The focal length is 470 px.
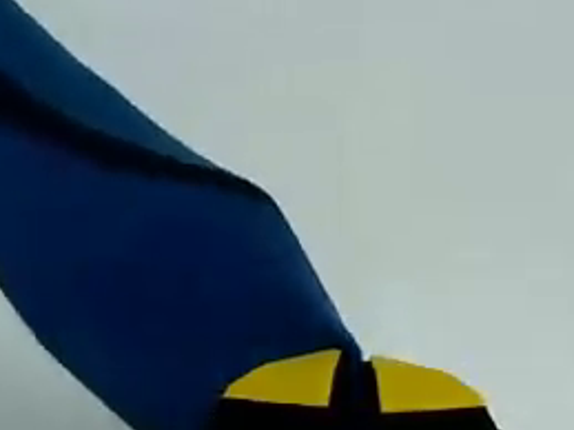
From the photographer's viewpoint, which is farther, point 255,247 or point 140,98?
point 140,98

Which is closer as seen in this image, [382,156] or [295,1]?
[382,156]

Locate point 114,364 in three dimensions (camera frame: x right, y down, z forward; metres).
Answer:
(-0.056, 0.049, 0.139)

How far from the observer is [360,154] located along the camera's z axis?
195 millimetres

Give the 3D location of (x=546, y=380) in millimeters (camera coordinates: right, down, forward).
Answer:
(107, 75, 171)

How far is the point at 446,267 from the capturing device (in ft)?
0.598

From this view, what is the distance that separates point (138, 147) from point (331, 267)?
8.3cm

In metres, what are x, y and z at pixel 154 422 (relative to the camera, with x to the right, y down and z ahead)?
(-0.043, 0.067, 0.136)

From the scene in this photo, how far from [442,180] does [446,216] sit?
17 millimetres

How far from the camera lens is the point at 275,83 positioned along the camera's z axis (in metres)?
0.201

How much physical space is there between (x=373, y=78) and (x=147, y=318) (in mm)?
146

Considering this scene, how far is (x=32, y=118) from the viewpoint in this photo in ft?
0.522

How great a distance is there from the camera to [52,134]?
0.520 feet

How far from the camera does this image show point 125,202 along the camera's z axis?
154mm

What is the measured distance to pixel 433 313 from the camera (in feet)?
0.574

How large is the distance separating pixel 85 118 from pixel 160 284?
69 mm

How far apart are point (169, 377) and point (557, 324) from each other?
16.1 centimetres

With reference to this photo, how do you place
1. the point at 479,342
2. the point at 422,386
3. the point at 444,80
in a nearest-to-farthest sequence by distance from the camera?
the point at 422,386 < the point at 479,342 < the point at 444,80

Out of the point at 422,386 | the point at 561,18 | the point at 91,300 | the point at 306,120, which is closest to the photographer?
the point at 422,386

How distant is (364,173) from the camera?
0.192m

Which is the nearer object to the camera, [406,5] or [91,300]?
[91,300]

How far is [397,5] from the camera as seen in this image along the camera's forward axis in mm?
233

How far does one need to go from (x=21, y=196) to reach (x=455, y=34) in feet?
0.748
